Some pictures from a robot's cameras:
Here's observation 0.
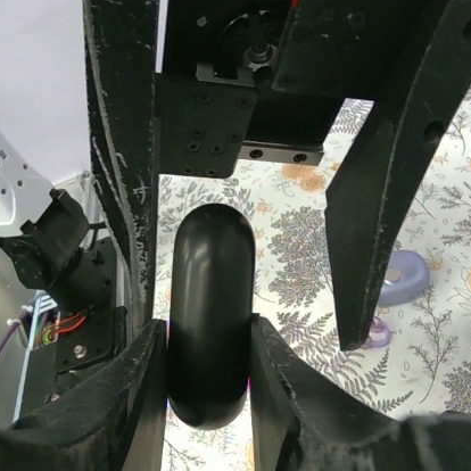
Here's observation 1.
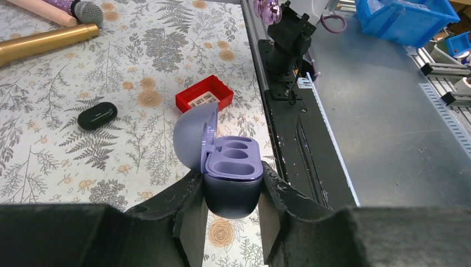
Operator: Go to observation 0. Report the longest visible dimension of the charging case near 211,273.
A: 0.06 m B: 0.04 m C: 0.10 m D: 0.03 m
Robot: A
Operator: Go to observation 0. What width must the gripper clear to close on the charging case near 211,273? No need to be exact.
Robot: 0.02 m
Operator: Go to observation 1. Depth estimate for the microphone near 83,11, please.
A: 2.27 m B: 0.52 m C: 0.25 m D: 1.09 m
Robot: B
